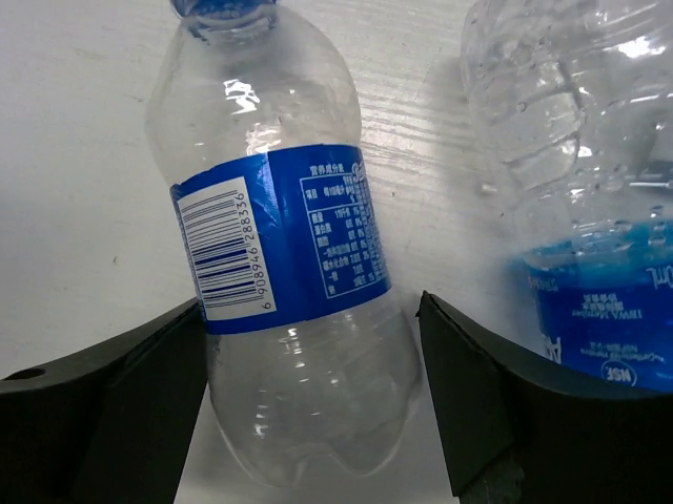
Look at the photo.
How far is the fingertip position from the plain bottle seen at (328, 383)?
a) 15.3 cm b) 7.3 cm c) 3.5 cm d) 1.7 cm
c
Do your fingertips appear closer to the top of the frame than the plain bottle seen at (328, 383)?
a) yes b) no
a
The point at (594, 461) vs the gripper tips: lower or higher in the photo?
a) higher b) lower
b
